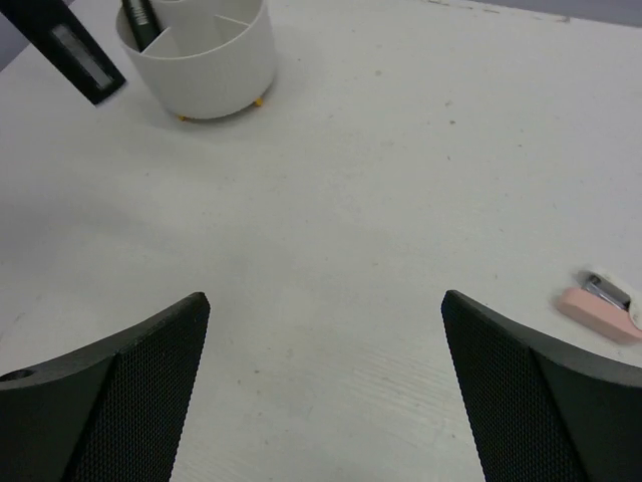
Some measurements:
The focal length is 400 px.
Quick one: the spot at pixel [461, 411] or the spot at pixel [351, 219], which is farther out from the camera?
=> the spot at pixel [351, 219]
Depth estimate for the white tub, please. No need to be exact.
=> 35 centimeters
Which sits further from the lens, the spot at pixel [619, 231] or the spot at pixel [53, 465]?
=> the spot at pixel [619, 231]
